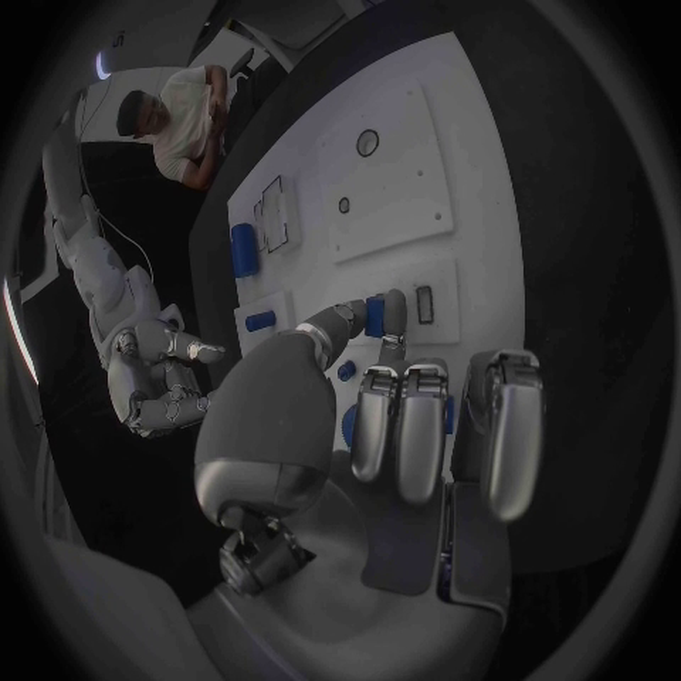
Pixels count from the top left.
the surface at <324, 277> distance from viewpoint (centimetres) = 18.9
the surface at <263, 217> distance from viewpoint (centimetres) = 20.9
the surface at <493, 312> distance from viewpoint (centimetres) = 11.2
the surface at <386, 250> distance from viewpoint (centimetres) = 14.9
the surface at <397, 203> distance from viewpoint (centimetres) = 13.0
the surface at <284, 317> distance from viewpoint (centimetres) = 21.6
